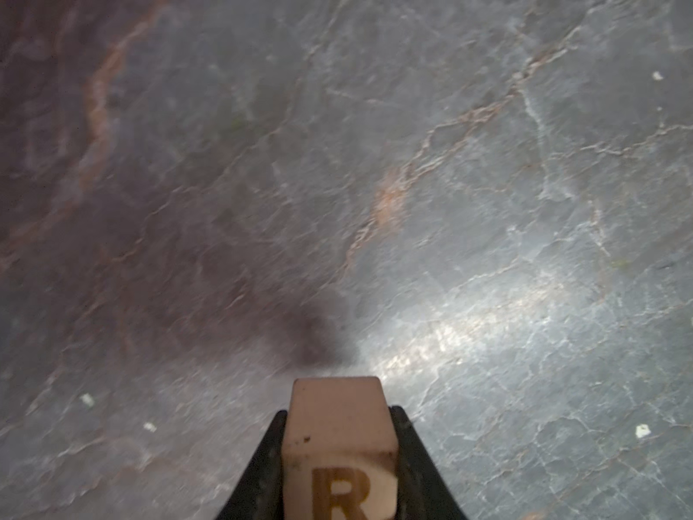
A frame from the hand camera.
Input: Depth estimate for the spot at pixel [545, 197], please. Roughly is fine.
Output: Its depth is about 12 centimeters.
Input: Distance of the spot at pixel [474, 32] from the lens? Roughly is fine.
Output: Its depth is about 10 centimeters.
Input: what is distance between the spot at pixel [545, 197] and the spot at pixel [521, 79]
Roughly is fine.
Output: It's about 4 centimeters.
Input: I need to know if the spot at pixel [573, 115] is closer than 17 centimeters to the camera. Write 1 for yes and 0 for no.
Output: 1
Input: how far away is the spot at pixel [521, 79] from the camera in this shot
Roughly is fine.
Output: The depth is 11 centimeters.
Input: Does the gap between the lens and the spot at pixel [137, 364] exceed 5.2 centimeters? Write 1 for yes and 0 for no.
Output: 1
